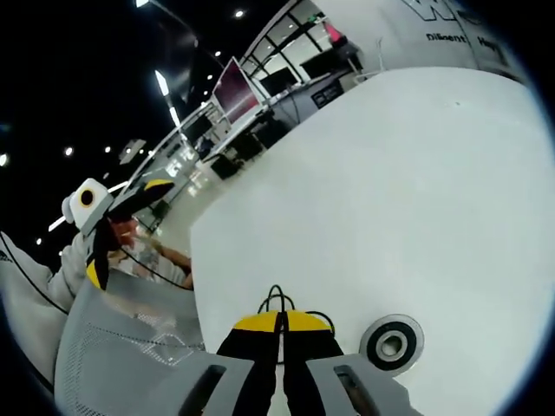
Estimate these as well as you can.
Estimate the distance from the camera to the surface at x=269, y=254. around 22 centimetres
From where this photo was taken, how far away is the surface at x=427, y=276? around 10 centimetres
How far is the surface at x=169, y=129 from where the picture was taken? around 408 centimetres
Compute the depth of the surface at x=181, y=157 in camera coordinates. around 453 centimetres
